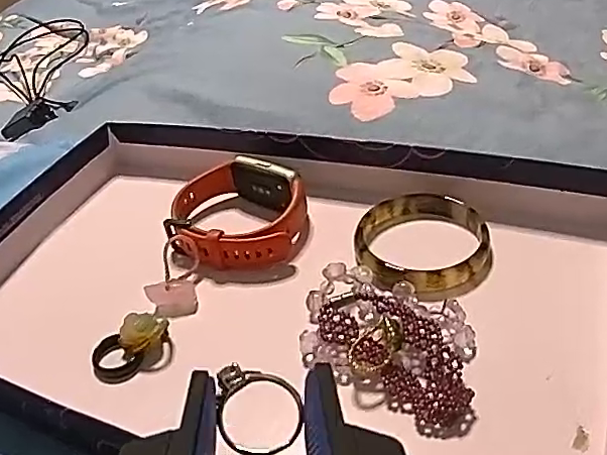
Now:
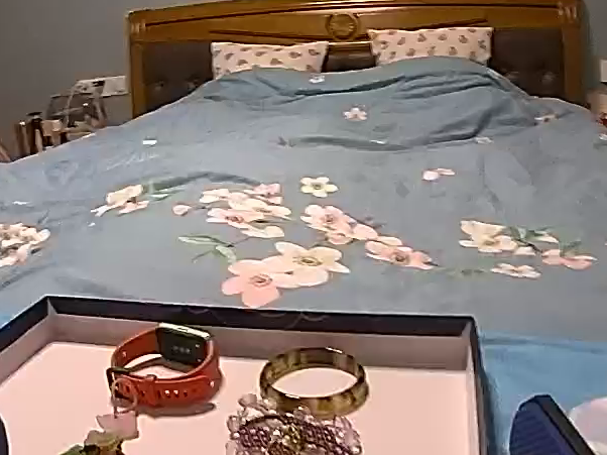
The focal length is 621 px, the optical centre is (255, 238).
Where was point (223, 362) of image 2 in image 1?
[313, 207]
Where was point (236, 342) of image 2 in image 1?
[330, 181]
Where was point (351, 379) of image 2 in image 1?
[471, 243]
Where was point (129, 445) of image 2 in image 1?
[181, 326]
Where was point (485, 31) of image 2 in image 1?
out of view
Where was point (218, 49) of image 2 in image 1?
out of view
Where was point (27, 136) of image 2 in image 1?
out of view
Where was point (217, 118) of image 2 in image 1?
out of view
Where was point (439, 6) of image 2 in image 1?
out of view
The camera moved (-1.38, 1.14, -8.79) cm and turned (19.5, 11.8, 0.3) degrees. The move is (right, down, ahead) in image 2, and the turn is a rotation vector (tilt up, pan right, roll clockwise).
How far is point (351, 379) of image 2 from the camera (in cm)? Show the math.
Same point in image 1: (471, 243)
Lens distortion: too large to triangulate
Estimated depth: about 36.3 cm
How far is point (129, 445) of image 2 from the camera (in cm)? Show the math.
Same point in image 1: (181, 326)
Lens distortion: too large to triangulate
Estimated depth: about 31.4 cm
